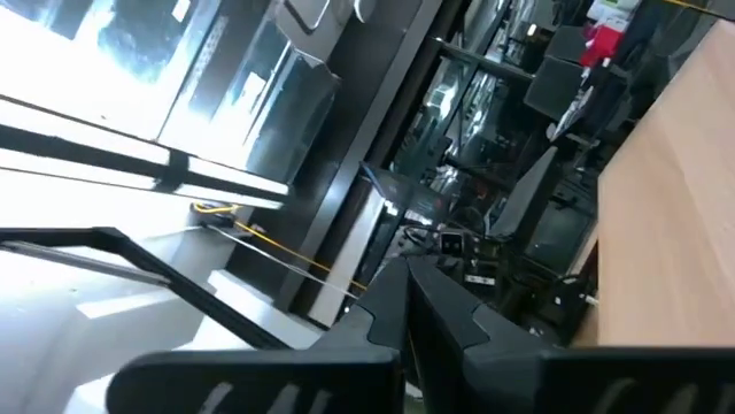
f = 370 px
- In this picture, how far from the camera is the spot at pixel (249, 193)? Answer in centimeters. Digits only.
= 240.7
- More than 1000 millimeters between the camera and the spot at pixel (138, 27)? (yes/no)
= yes
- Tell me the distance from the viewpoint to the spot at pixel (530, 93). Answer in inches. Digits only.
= 137.3
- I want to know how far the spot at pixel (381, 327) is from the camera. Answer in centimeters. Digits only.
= 6.4
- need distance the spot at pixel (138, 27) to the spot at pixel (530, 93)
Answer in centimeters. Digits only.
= 312.0
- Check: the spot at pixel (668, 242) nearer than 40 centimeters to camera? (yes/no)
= yes
